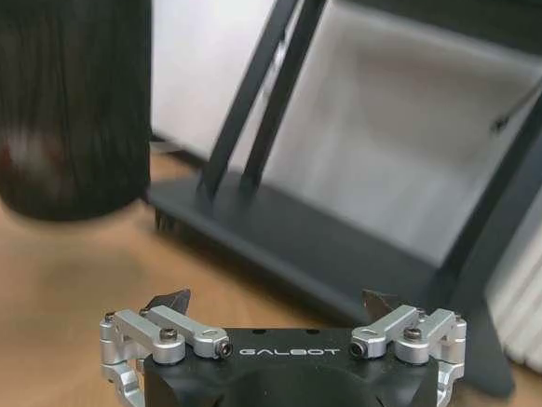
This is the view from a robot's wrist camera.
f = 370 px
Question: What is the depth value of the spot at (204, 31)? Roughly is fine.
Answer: Looks like 41 inches.

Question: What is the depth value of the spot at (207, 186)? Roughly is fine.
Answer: Looks like 28 inches.

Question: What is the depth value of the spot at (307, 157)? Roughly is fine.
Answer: Looks like 37 inches.

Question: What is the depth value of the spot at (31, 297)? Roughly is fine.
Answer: Looks like 18 inches.

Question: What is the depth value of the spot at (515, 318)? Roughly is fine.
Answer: Looks like 25 inches.

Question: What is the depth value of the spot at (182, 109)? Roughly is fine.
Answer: Looks like 44 inches.

